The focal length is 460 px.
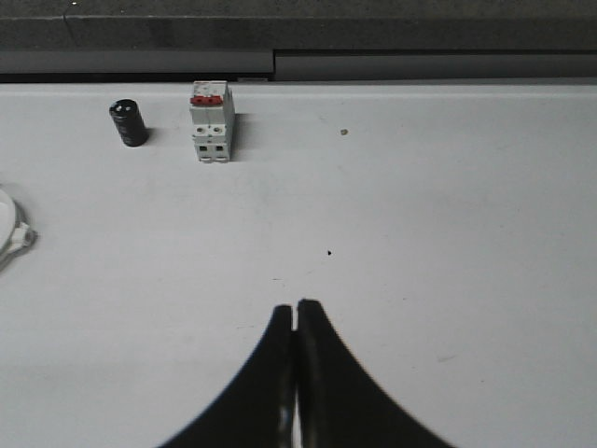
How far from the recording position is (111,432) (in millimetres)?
351

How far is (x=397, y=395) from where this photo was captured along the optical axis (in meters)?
0.365

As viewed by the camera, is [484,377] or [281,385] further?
[484,377]

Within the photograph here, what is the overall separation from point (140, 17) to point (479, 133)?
15.96 inches

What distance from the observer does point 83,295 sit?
420 millimetres

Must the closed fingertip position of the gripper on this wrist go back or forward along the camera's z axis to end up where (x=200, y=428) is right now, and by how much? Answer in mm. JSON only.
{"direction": "back", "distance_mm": 52}

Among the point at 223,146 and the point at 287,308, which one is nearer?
the point at 287,308

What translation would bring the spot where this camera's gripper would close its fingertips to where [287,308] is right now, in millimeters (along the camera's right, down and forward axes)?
(-5, -10, -9)

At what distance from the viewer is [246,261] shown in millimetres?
439

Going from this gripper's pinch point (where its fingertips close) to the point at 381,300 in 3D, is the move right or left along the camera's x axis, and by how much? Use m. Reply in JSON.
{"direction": "right", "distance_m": 0.075}

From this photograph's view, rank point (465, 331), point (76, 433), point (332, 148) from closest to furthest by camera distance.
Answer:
point (76, 433), point (465, 331), point (332, 148)

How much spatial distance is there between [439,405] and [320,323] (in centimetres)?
30.8

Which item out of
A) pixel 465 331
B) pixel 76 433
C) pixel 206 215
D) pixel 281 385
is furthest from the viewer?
pixel 206 215

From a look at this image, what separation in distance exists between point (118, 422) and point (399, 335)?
0.235 metres

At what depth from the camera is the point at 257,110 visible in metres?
0.565

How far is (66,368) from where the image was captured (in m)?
0.380

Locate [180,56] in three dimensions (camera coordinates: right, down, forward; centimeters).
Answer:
(-14.1, -19.2, 56.8)

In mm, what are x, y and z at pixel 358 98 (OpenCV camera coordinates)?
(79, -144, 577)

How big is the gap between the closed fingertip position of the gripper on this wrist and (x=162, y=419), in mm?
292

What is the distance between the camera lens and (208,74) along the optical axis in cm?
59.6

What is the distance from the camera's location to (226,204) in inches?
18.90

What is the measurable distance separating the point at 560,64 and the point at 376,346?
0.444 m

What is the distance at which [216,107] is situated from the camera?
47.1 cm

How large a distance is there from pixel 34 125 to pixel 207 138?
23.0 cm

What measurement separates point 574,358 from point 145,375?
35.2cm

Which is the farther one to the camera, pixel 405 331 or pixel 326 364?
pixel 405 331

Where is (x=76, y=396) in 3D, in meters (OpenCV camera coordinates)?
(-0.174, 0.145, 0.367)
